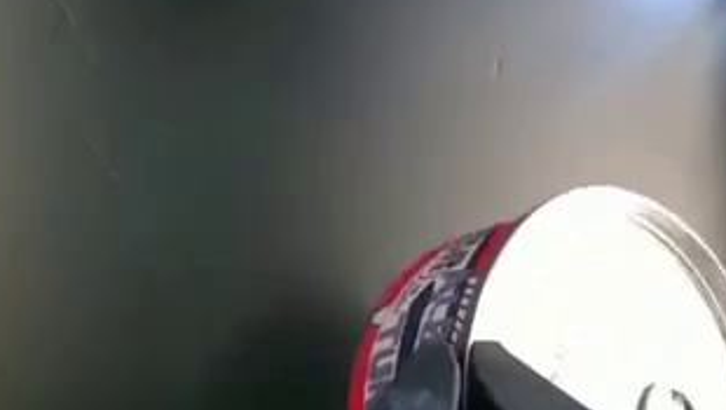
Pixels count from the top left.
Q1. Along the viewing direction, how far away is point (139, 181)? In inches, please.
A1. around 6.1 inches

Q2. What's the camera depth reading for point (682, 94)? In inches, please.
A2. around 11.2 inches

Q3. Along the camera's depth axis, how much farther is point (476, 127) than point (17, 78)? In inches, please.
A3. around 2.7 inches

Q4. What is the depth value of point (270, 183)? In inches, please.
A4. around 6.8 inches

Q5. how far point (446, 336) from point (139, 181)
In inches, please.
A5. around 3.1 inches

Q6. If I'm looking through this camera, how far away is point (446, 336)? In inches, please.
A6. around 4.3 inches

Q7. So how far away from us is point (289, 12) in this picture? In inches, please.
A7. around 7.4 inches

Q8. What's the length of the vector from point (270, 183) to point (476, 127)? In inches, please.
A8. around 2.7 inches

